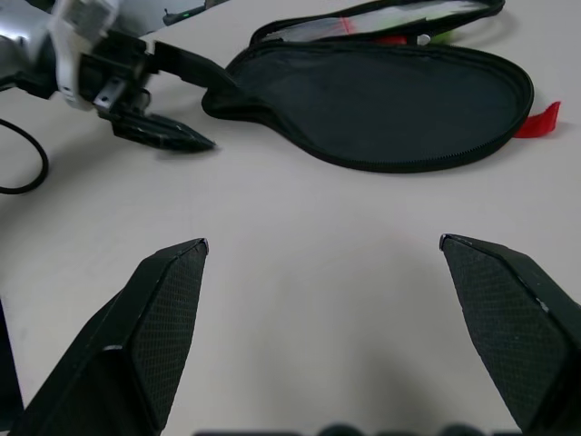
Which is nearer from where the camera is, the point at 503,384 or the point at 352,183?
the point at 503,384

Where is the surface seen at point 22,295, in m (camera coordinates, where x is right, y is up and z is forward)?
(-0.165, -0.049, 0.222)

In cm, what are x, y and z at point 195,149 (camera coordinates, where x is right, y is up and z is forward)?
(-7.2, 5.4, 28.5)

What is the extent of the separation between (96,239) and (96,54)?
138mm

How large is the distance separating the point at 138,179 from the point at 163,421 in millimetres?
238

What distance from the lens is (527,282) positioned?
0.226 feet

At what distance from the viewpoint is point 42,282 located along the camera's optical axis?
8.93 inches

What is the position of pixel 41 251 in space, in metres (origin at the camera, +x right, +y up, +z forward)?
(-0.170, -0.023, 0.247)

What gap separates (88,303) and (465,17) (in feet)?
1.28

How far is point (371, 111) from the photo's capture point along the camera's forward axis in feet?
0.92

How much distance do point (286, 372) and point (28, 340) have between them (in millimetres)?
151

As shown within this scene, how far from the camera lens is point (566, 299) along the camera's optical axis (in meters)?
0.07

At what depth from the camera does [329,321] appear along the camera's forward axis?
0.16 meters

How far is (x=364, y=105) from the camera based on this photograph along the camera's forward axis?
28.6 cm

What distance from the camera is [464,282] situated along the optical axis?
92mm

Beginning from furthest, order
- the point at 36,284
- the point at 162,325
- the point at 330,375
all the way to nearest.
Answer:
the point at 36,284 > the point at 330,375 > the point at 162,325

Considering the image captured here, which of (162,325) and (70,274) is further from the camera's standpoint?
(70,274)

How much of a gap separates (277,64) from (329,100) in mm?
100

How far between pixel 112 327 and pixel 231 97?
0.28 meters

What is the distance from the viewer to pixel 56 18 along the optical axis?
0.23m

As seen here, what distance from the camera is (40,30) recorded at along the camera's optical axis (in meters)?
0.26

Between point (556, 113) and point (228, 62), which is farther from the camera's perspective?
point (228, 62)

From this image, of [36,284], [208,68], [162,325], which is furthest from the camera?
[208,68]
